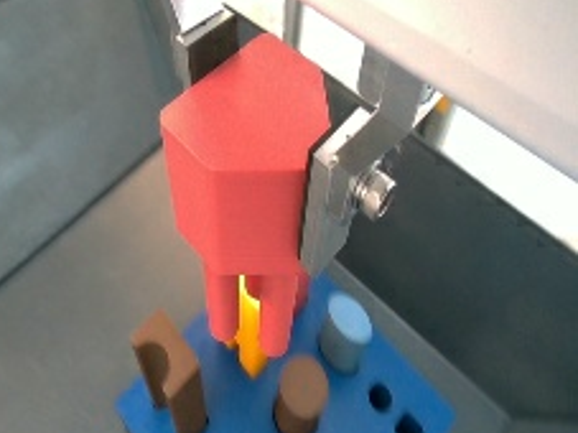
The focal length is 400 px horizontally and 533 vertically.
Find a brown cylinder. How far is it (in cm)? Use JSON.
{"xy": [304, 396], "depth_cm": 32.4}
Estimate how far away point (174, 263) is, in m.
0.499
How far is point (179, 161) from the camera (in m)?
0.125
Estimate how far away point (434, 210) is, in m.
0.388
